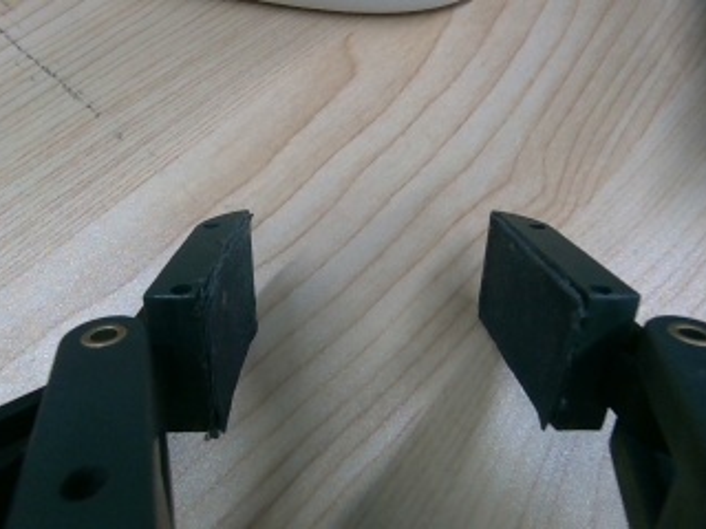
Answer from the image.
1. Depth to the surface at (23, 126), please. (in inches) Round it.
About 5 inches.
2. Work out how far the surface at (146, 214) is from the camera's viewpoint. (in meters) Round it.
About 0.12 meters.
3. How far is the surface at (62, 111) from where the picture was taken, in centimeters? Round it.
About 13 centimeters.
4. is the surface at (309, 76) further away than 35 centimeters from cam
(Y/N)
N.
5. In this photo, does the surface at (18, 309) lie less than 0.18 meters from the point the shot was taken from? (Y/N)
Y.
